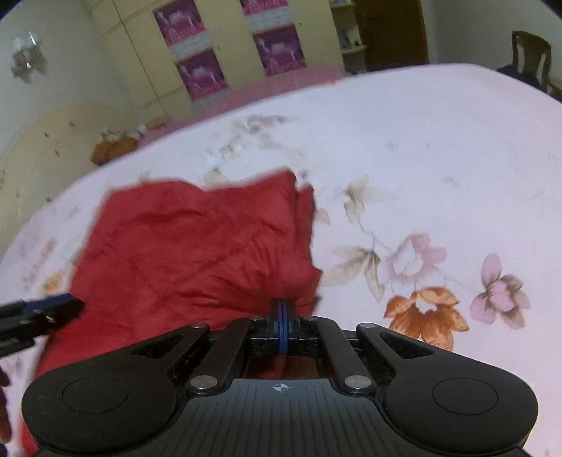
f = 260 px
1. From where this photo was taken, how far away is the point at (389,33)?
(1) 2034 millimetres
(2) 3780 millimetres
(1) 2034 millimetres
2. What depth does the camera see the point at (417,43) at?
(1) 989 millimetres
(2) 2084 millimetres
(2) 2084 millimetres
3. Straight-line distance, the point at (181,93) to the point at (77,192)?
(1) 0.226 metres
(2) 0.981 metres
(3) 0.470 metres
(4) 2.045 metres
(4) 2.045 metres
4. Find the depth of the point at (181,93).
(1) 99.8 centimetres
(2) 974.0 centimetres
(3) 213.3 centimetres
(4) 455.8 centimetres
(3) 213.3 centimetres
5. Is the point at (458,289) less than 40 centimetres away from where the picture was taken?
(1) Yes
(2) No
(1) Yes
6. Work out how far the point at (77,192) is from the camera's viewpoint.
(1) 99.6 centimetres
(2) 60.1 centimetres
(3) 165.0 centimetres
(2) 60.1 centimetres
